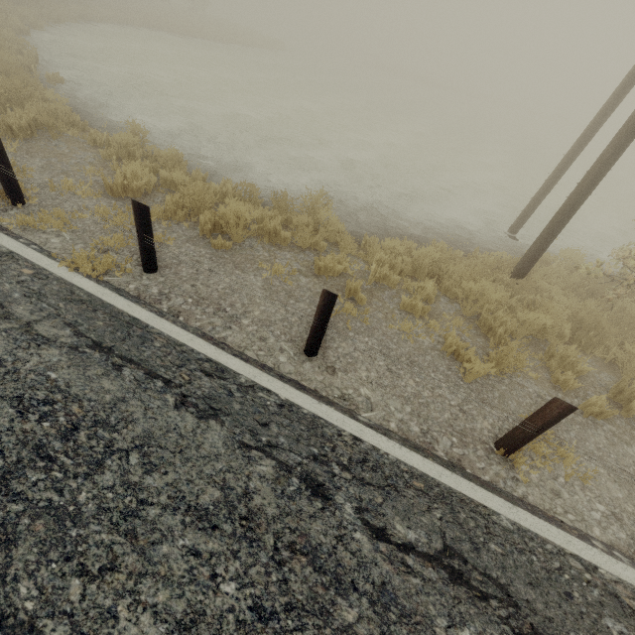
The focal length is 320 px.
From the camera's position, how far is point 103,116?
905 centimetres

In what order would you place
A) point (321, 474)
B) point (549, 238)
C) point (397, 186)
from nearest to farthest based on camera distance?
point (321, 474) < point (549, 238) < point (397, 186)

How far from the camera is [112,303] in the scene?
3725mm

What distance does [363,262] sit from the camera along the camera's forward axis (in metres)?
6.12

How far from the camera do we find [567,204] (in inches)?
229

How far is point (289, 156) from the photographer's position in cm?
1048

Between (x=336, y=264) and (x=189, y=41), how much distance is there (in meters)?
30.3

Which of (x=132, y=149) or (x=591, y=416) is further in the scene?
(x=132, y=149)

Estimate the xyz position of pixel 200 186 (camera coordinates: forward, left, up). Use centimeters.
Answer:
(552, 203, 229)

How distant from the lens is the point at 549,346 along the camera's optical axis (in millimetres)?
5066

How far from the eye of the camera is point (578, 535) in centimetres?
303

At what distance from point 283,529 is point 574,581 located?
8.25 feet

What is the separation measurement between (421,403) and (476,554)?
1557 mm

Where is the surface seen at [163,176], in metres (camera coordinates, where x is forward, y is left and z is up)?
(6.23, 3.03, 2.77)

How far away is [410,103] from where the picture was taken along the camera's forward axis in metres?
30.3

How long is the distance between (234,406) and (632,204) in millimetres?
25951

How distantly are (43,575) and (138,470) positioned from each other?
28.3 inches

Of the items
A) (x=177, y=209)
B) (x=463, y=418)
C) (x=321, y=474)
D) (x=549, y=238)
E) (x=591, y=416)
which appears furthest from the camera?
(x=549, y=238)

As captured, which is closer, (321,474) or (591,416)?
(321,474)

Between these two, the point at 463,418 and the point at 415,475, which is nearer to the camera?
the point at 415,475

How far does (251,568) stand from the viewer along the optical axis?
221cm

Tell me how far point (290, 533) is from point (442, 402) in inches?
95.8
